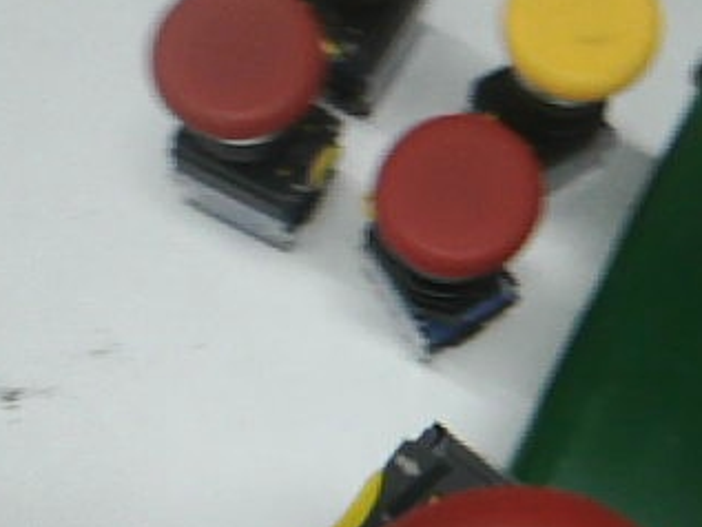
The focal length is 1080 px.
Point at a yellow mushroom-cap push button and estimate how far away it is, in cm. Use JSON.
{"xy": [583, 23], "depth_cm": 25.2}
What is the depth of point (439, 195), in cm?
23.7
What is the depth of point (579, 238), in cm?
31.9
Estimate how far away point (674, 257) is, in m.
0.25
